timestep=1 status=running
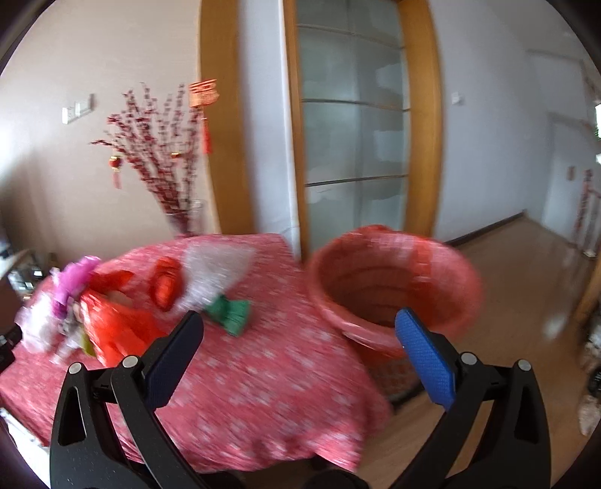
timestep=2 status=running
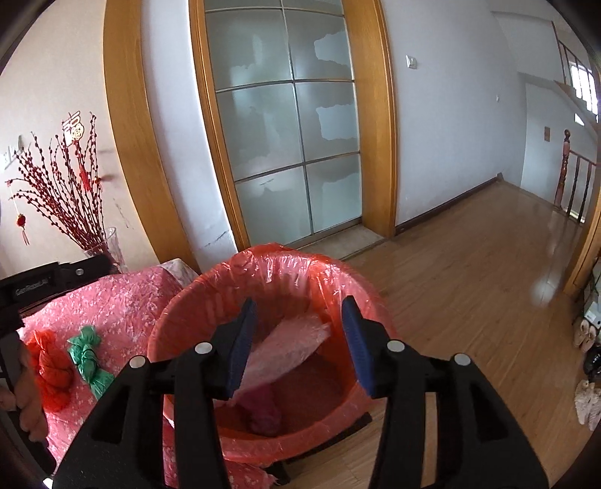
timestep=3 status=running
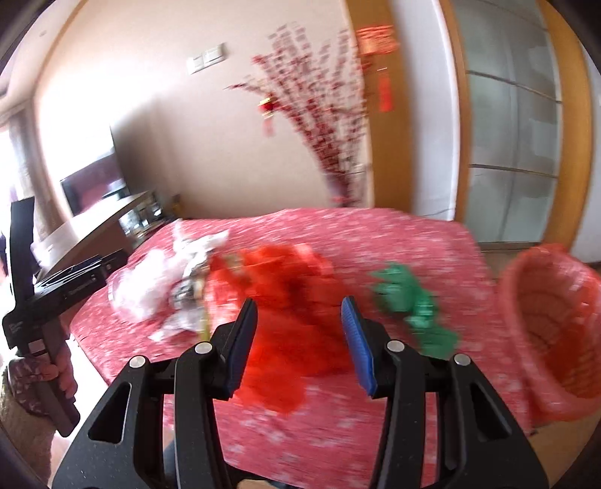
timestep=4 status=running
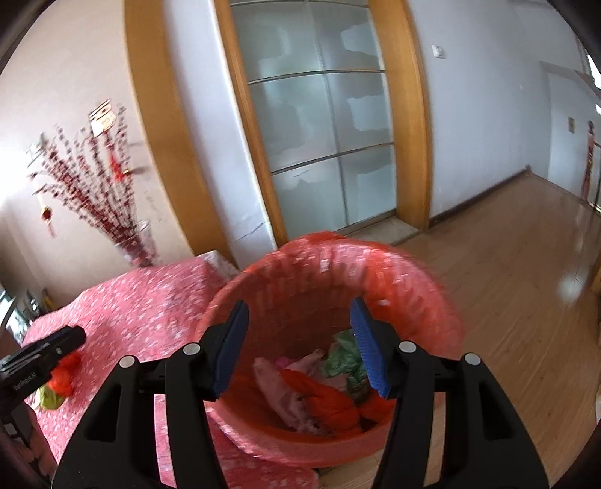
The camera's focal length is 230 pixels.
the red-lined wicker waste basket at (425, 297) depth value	9.3 inches.
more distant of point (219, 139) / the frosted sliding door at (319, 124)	The frosted sliding door at (319, 124).
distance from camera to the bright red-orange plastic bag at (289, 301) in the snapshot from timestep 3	8.5 inches.
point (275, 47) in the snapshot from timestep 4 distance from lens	34.4 inches.
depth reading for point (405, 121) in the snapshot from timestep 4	45.9 inches.
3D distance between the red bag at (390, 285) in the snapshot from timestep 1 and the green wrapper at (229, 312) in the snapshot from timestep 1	13.9 inches.
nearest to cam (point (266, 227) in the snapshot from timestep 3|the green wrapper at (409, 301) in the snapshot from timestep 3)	The green wrapper at (409, 301) in the snapshot from timestep 3.
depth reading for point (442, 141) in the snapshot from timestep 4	45.8 inches.
